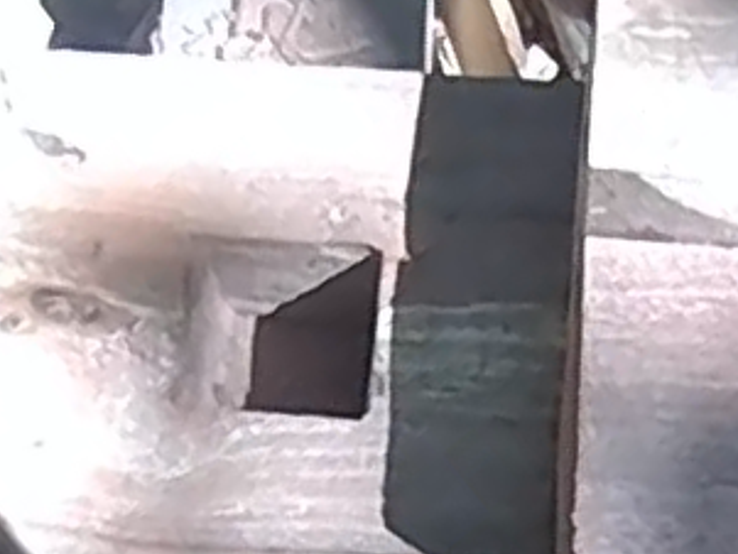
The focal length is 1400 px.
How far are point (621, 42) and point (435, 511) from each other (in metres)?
0.136

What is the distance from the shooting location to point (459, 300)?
16.44 inches

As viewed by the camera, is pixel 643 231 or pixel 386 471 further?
pixel 386 471

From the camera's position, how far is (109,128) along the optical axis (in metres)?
0.444

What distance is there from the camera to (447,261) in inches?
16.67

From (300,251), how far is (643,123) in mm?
125

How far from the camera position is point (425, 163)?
0.434 meters

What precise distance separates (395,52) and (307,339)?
120mm

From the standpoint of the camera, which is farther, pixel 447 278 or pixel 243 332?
pixel 243 332

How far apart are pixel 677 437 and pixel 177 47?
28.7 cm

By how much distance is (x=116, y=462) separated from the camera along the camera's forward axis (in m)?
0.397

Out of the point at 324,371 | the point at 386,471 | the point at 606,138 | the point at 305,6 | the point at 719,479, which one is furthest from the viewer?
the point at 305,6

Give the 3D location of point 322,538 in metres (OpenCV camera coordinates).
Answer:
(-0.013, 0.072, 0.385)

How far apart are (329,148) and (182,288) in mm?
63

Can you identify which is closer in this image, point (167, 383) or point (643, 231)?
point (643, 231)

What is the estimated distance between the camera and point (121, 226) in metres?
0.431

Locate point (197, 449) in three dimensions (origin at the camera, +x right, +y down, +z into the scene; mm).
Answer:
(-49, 49, 399)

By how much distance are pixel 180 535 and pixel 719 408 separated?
153mm

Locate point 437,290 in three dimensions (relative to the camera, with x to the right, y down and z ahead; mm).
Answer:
(21, 4, 419)

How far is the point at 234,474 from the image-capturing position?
1.293ft

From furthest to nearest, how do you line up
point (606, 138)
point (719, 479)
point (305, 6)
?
1. point (305, 6)
2. point (606, 138)
3. point (719, 479)

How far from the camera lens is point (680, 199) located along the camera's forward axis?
34.9 centimetres

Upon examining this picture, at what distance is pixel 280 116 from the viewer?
0.443 m
